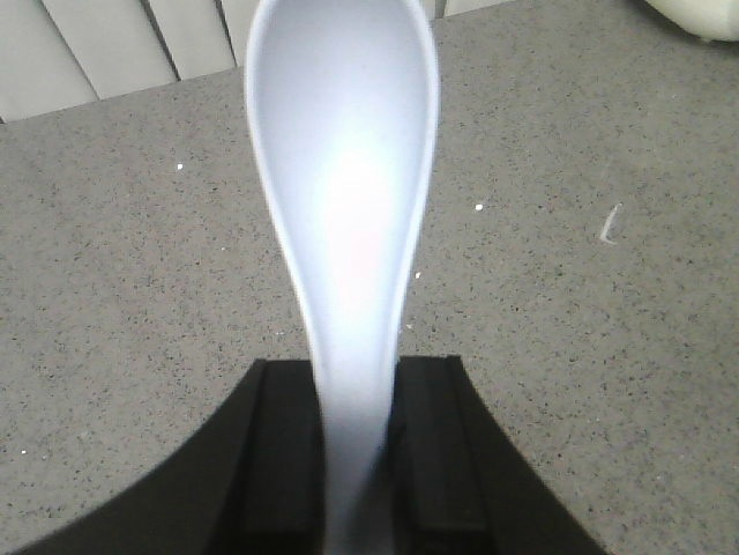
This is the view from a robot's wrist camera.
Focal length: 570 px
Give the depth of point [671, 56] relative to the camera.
approximately 565 mm
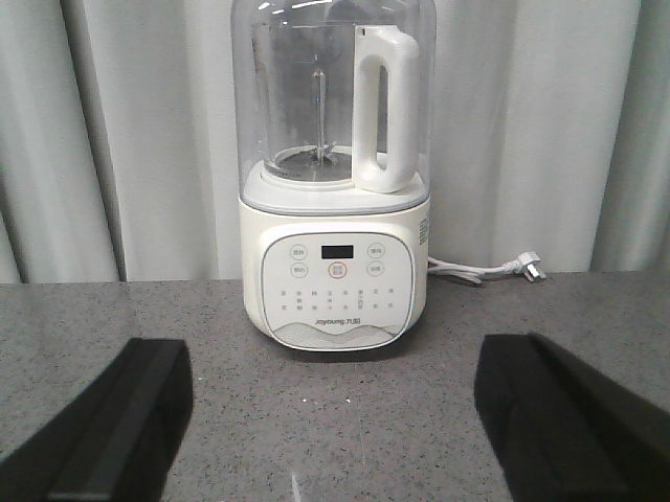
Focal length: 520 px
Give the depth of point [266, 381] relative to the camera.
approximately 517 mm
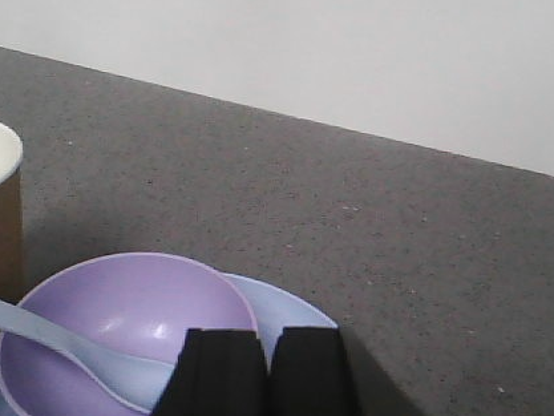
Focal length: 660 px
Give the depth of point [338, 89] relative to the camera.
approximately 663 mm
